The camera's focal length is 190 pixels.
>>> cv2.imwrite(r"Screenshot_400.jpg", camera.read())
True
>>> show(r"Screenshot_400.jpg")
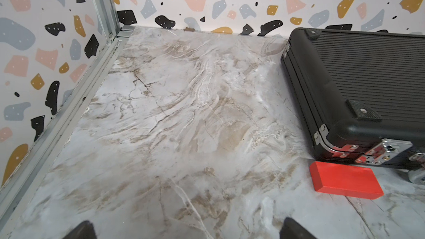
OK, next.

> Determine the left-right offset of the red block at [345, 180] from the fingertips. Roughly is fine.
right: 170mm
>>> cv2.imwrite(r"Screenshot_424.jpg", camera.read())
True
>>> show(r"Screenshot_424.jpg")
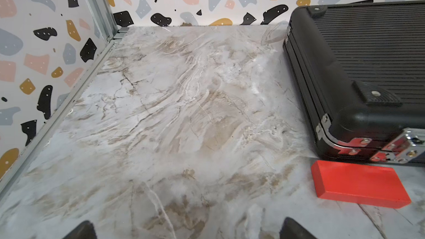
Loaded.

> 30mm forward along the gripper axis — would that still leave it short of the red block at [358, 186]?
yep
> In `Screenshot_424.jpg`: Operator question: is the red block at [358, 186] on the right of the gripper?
yep
